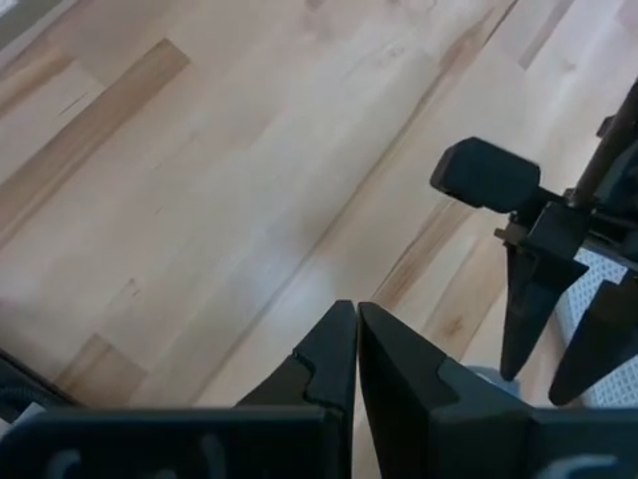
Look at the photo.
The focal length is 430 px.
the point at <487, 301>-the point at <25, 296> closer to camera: the point at <25, 296>
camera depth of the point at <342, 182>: 11.3 in
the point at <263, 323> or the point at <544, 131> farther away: the point at <544, 131>
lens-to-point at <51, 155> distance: 9.4 in
